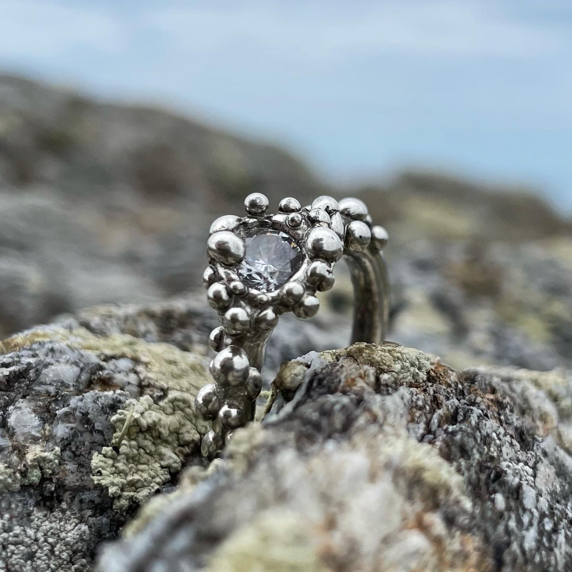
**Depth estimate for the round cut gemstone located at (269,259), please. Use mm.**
approx. 69 mm

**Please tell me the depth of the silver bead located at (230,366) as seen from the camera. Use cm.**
approx. 6.6 cm

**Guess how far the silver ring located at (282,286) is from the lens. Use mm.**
approx. 68 mm

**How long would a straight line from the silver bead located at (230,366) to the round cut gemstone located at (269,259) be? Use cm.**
approx. 0.9 cm

